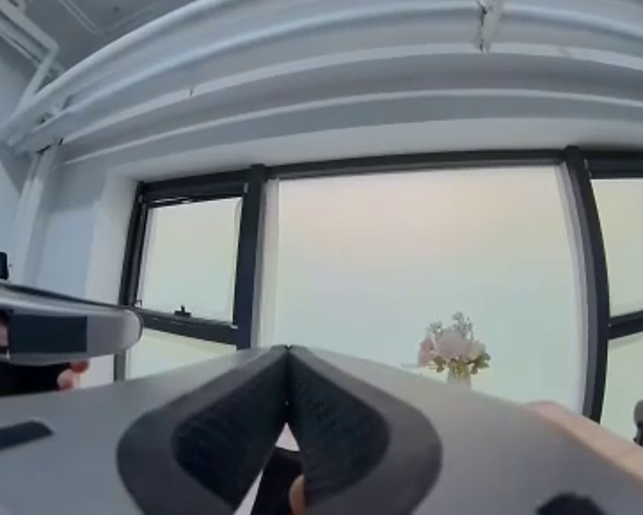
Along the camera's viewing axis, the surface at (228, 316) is 140 centimetres out.
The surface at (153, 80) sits 91 centimetres from the camera.
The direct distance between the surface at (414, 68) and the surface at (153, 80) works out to 118 centimetres.
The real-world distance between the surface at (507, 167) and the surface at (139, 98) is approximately 188 centimetres.
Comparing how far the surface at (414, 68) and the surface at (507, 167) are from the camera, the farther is the surface at (507, 167).
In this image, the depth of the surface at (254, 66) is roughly 88 centimetres.
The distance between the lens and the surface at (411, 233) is 128 centimetres.
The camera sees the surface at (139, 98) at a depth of 97 centimetres.
